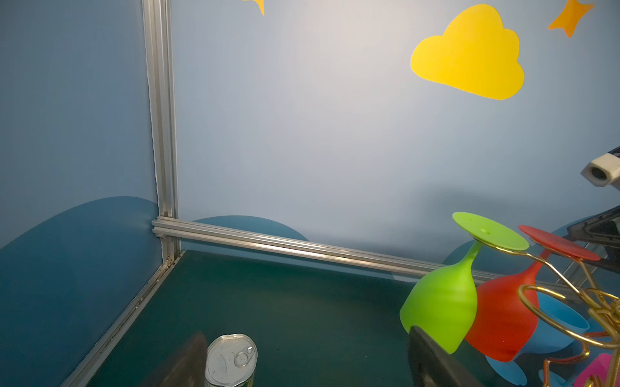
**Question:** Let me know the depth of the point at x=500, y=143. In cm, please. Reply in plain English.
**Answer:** The point at x=500, y=143 appears at a camera distance of 50.6 cm.

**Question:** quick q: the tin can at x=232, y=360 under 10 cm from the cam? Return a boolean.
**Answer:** false

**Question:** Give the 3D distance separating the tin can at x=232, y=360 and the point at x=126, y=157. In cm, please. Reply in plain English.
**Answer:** The point at x=126, y=157 lies at a distance from the tin can at x=232, y=360 of about 38.1 cm.

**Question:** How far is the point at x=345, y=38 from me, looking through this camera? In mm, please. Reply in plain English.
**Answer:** Seen from the camera, the point at x=345, y=38 lies at a depth of 412 mm.

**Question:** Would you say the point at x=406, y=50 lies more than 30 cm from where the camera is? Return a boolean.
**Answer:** true

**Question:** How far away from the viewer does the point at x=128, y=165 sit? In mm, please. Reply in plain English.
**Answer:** The point at x=128, y=165 is at a depth of 408 mm.

